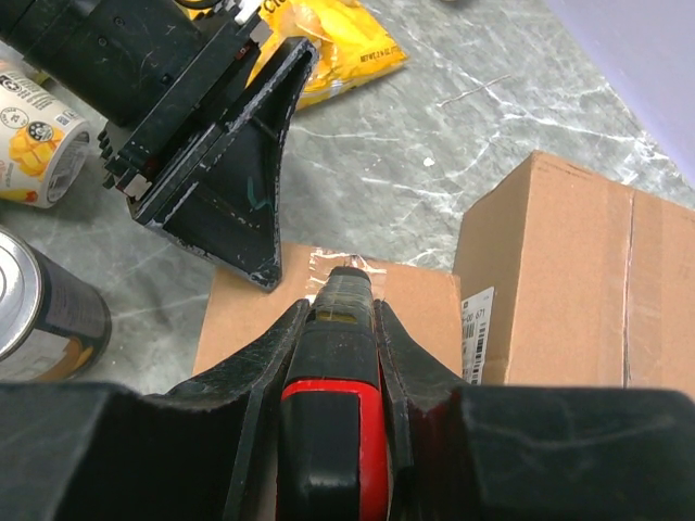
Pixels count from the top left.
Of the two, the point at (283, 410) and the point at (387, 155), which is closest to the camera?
The nearer to the camera, of the point at (283, 410) and the point at (387, 155), is the point at (283, 410).
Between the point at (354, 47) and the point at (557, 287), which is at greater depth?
Between the point at (354, 47) and the point at (557, 287), the one lying at greater depth is the point at (354, 47).
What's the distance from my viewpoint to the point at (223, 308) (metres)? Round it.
Looking through the camera, the point at (223, 308) is about 0.22 meters away.
